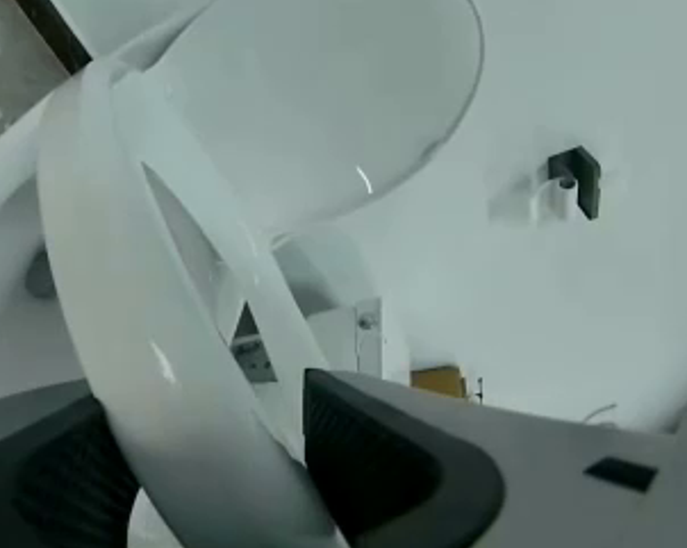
Along the camera's optical axis, how much farther is the spot at (506, 96) than the spot at (205, 87)?
Something like 37.0 cm.

Along the camera's optical axis, how much farther is the spot at (501, 264) than the lid located at (367, 85)?
Something like 69.6 cm.

Along the camera's optical axis, how much farther is the spot at (517, 337) than the spot at (321, 251)?
Something like 34.7 cm.

Along the camera's optical axis, how much farther is the spot at (437, 260) than the spot at (346, 89)?
Something like 67.7 cm.

